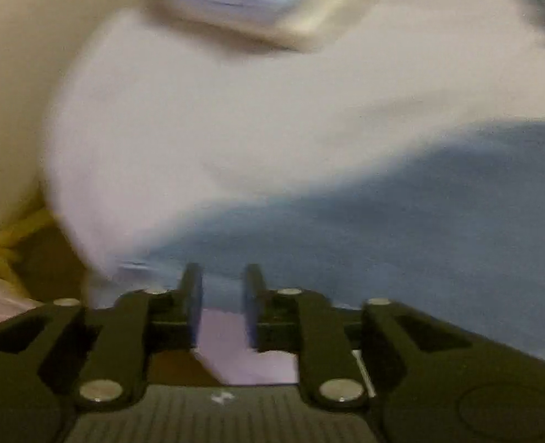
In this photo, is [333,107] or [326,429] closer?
[326,429]

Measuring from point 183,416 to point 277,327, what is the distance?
4.4cm

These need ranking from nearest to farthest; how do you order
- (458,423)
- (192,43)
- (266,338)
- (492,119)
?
(458,423) → (266,338) → (492,119) → (192,43)

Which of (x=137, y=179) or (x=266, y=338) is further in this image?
(x=137, y=179)

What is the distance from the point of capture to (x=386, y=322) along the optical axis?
0.294 ft

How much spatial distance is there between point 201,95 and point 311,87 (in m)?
0.110

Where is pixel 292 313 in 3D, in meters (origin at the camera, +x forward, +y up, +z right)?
(0.105, -0.024, 0.005)

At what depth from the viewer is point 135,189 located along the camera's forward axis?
0.364 meters

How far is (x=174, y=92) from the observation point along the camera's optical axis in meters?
0.400

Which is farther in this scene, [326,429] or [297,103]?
[297,103]

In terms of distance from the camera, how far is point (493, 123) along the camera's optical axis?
299mm

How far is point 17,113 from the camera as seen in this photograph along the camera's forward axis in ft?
4.027

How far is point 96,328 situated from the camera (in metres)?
0.088

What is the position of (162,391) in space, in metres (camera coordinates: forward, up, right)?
(0.065, -0.030, -0.018)

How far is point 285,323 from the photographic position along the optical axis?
3.96 inches

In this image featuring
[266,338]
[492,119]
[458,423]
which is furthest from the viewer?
[492,119]

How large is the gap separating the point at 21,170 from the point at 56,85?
1.144 feet

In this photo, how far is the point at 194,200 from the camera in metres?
0.335

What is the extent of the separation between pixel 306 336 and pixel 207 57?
0.384m

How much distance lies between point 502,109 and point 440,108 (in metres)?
0.060

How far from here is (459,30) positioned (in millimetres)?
329

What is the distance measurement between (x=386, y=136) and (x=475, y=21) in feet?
0.541

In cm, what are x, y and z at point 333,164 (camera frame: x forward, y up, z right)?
(31.1, 4.3, 4.7)
